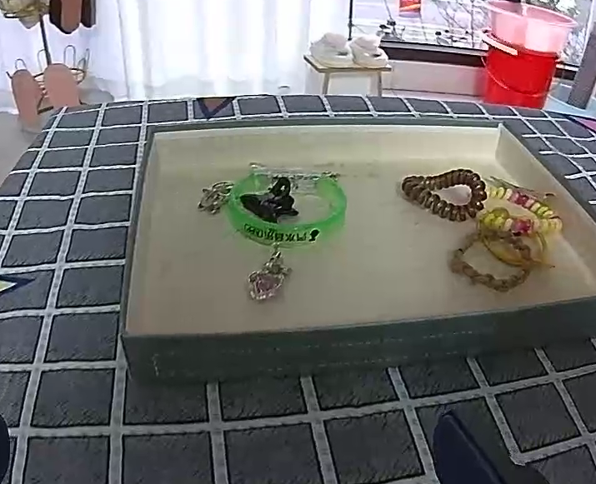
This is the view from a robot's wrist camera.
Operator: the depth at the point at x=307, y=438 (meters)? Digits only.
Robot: 0.206
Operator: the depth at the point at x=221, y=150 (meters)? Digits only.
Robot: 0.375
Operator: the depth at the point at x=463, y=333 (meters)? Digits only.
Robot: 0.230
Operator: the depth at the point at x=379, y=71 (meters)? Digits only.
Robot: 1.731
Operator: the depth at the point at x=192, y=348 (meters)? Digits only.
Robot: 0.207
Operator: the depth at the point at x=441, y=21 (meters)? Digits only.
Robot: 1.988
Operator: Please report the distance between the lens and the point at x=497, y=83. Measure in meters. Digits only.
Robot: 1.865
